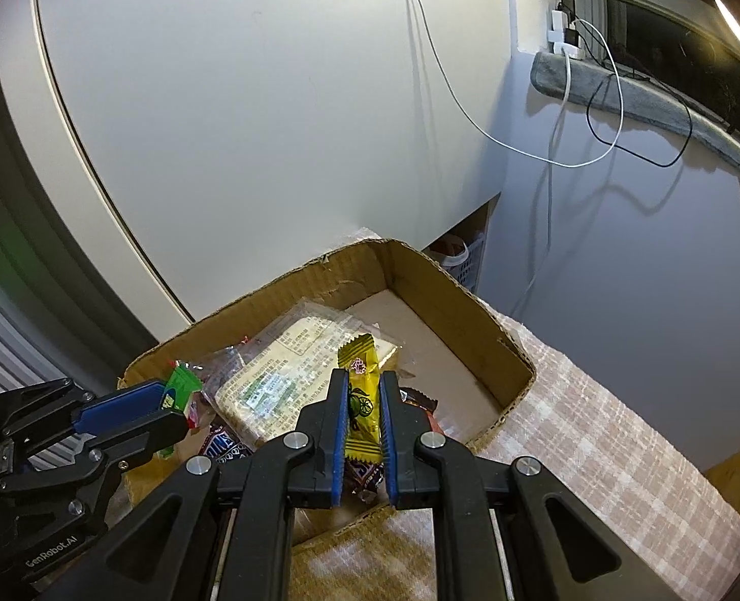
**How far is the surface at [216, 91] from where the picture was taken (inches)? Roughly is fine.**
Depth: 7in.

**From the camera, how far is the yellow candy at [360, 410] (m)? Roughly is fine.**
The yellow candy at [360, 410] sits about 0.11m away.

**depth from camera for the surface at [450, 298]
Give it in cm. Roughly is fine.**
It's 22cm away.

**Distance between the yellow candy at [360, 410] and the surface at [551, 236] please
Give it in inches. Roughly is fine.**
It comes to 25in.

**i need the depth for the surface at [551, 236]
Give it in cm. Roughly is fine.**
About 58cm from the camera.

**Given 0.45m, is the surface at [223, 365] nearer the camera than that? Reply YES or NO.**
YES

